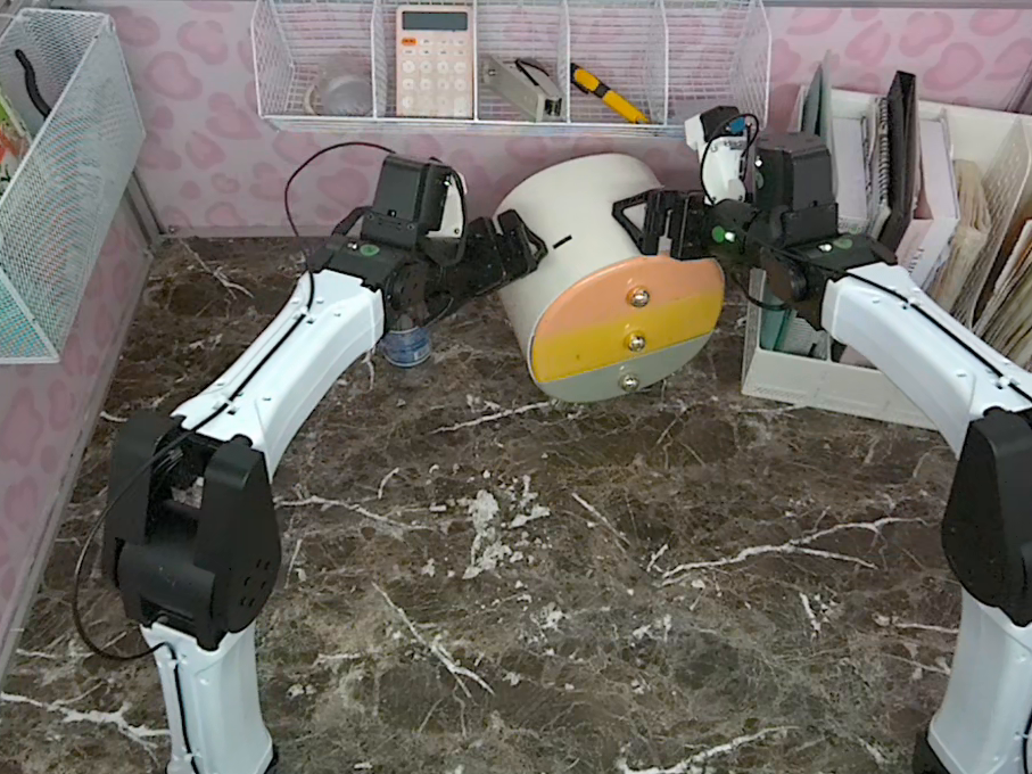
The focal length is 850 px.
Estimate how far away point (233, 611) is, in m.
0.51
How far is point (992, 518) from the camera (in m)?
0.52
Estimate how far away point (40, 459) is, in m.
1.00
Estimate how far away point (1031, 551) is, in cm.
51.9
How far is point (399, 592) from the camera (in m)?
0.90
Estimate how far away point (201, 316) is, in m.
1.14
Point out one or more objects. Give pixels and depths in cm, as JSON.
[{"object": "grey stapler", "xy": [519, 81], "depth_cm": 102.2}, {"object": "clear tape roll", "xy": [351, 95], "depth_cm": 99.8}, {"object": "pink white calculator", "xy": [432, 43], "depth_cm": 96.6}]
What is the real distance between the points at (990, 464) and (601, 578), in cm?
48.5
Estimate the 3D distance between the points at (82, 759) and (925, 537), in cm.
88.1
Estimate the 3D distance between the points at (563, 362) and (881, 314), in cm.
37.7
